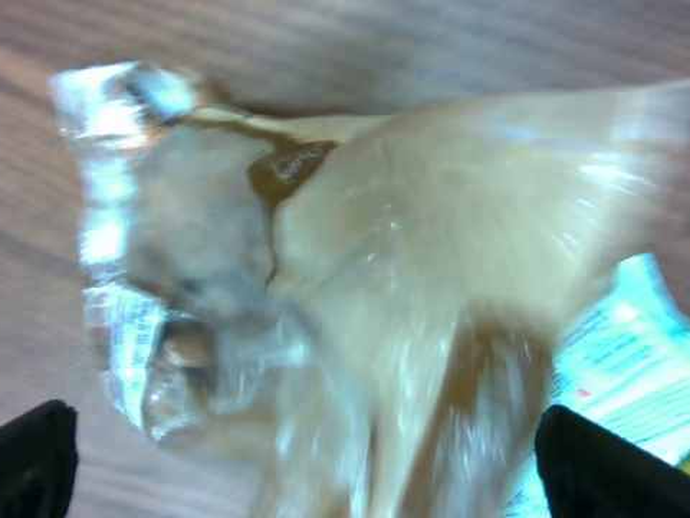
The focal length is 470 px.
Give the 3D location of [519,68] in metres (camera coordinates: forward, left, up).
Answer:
(0.169, -0.062, 0.068)

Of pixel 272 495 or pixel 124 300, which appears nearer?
pixel 124 300

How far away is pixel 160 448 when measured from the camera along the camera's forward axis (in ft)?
0.732

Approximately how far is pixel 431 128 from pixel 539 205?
51 mm

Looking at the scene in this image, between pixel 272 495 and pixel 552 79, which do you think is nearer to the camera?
pixel 552 79

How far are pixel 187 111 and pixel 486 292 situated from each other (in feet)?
0.449

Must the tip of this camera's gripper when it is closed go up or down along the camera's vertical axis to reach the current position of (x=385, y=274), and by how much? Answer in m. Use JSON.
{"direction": "up", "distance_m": 0.028}

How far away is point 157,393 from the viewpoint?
0.683ft

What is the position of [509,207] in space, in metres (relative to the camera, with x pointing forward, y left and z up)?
(0.182, -0.063, 0.020)

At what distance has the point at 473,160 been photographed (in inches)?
7.00

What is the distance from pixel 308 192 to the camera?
18.2cm

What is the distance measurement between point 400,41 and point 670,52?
0.307ft

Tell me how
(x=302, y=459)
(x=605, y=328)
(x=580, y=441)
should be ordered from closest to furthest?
(x=580, y=441), (x=605, y=328), (x=302, y=459)

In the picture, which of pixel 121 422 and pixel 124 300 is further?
pixel 121 422

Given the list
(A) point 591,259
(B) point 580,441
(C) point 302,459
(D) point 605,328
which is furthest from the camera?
(C) point 302,459

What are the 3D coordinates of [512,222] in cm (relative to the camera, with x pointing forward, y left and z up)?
(18.4, -6.4, 1.4)

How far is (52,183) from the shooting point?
0.186 meters

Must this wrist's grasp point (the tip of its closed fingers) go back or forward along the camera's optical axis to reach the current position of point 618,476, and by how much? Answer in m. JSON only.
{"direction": "back", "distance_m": 0.024}

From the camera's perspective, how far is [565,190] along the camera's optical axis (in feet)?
0.593

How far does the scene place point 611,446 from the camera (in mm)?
76

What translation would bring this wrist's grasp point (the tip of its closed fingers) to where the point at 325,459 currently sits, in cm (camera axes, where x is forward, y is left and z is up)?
(12.0, 0.3, -5.8)

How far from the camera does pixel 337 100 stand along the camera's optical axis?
17.4 centimetres

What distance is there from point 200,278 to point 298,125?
0.075 meters

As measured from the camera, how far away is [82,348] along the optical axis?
0.683 feet

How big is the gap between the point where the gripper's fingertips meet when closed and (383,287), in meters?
0.101

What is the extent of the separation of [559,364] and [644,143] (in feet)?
0.285

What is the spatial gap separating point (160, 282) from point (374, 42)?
5.08 inches
